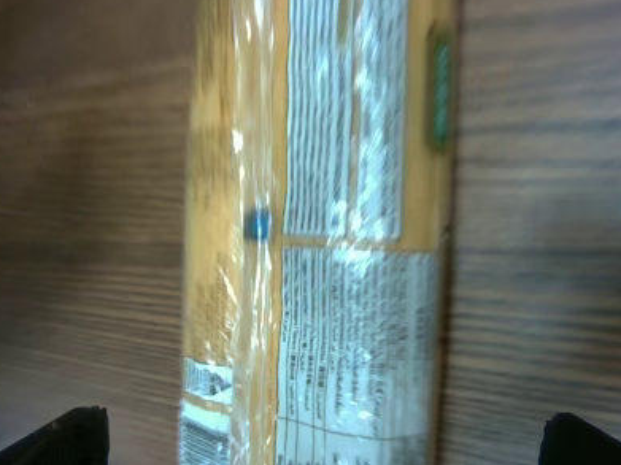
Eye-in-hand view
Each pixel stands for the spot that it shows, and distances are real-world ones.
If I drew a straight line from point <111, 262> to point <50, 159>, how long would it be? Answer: About 6.2cm.
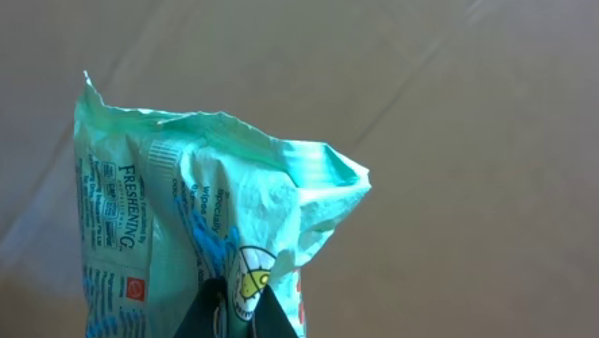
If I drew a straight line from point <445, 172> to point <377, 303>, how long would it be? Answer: About 10.8cm.
